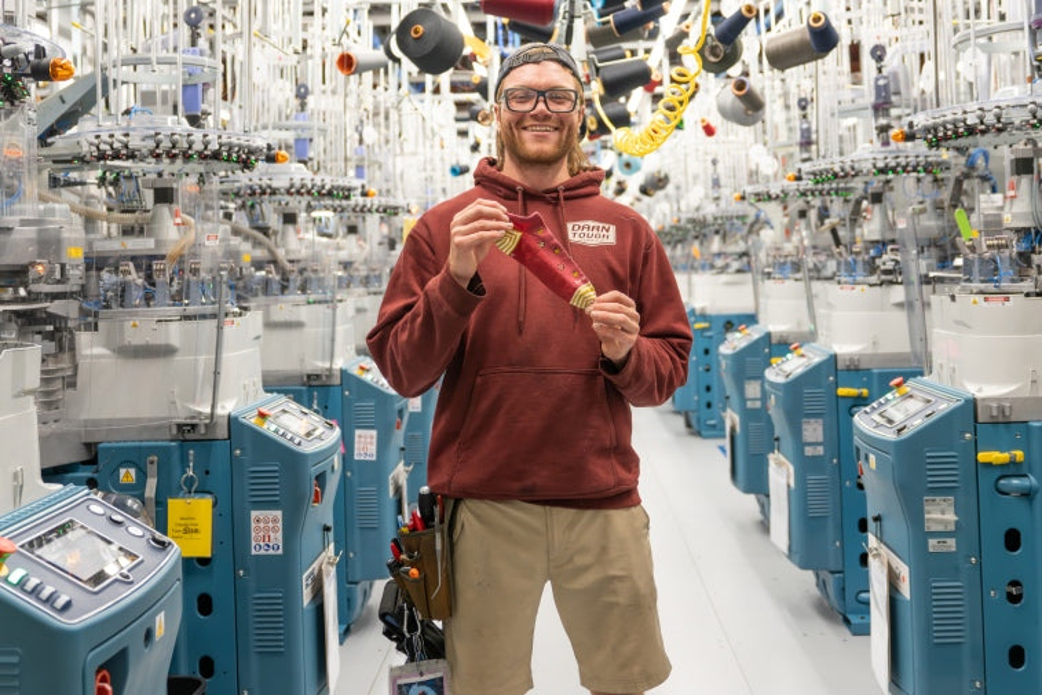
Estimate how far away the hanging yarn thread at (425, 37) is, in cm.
404.3
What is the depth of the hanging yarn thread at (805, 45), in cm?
439.8
